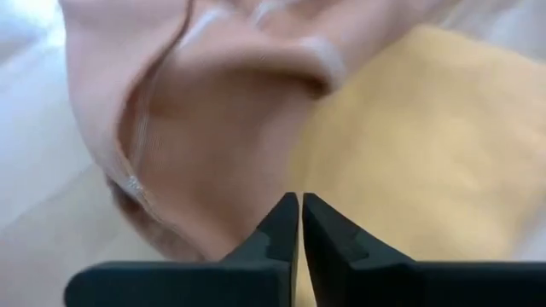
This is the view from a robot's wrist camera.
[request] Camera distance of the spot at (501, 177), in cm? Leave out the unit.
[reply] 19.5
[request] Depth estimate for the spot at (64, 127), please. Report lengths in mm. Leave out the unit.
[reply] 174
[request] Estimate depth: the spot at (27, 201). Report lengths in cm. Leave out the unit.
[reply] 16.0
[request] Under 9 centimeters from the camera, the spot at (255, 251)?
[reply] yes
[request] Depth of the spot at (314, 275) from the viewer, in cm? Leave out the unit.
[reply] 8.3
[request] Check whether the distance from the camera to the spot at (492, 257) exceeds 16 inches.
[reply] no
